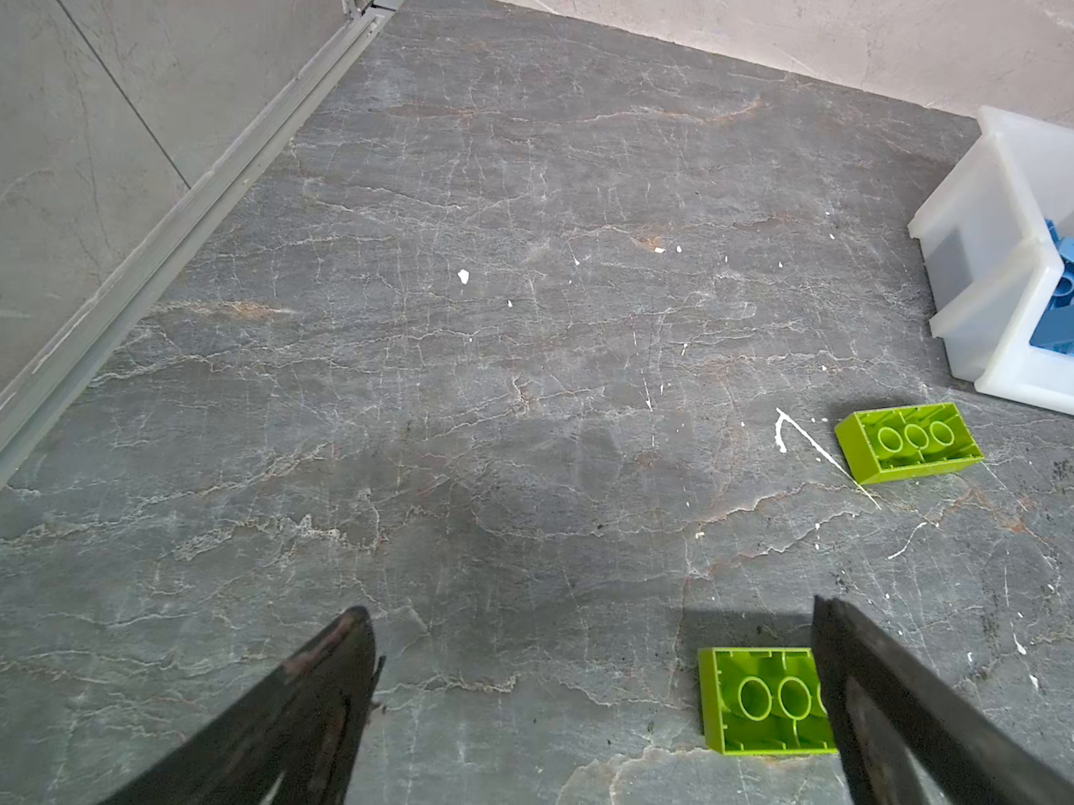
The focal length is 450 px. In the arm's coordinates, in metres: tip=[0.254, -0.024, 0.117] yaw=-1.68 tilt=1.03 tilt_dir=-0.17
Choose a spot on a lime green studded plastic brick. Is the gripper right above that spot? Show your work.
Lime green studded plastic brick: pixel (759, 685)
Going straight down, the gripper lands at: (565, 665)
Offset right in the picture ~ 0.074 m
Offset up in the picture ~ -0.007 m
Picture right, in the arm's axes = (cos(yaw), sin(yaw)) = (cos(-1.68), sin(-1.68)) = (-0.109, -0.994)
Picture up, in the arm's axes = (-sin(yaw), cos(yaw)) = (0.994, -0.109)
Move = offset right * picture right + offset up * picture up = 0.074 * (-0.109, -0.994) + (-0.007) * (0.994, -0.109) = (-0.015, -0.073) m
New position = tip + move = (0.254, -0.024) + (-0.015, -0.073) = (0.239, -0.097) m
Distance to move = sqrt((-0.015)**2 + (-0.073)**2) = 0.075 m
Lined up (within 0.02 m)? 0.075 >= 0.02, so no
